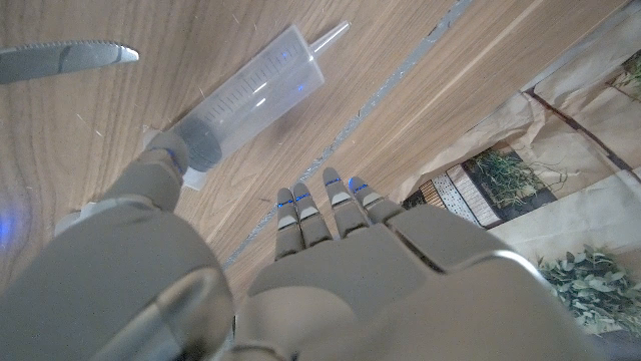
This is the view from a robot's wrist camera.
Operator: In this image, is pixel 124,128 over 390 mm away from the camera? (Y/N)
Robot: N
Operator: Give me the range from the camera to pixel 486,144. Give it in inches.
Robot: Around 16.5 in
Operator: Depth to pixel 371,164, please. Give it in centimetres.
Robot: Around 41.2 cm
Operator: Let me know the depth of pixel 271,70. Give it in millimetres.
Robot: Around 185 mm
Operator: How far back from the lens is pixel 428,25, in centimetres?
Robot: Around 23.8 cm
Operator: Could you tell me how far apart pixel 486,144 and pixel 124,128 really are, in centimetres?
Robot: Around 54.0 cm
